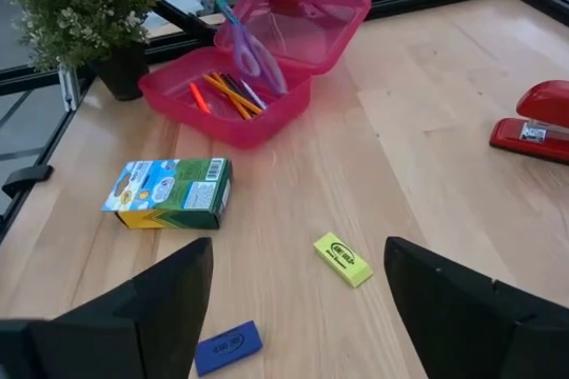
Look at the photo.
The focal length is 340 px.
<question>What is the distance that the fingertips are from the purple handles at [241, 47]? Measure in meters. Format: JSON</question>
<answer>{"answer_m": 0.387}</answer>
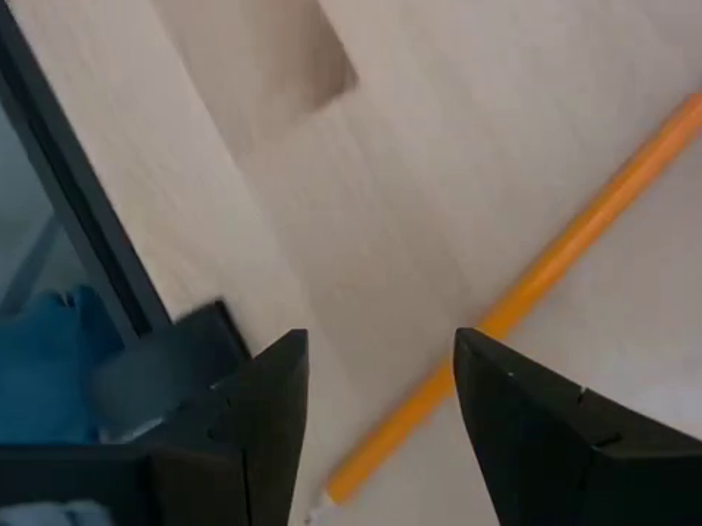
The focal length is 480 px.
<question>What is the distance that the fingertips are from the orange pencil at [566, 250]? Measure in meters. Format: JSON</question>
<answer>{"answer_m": 0.069}</answer>
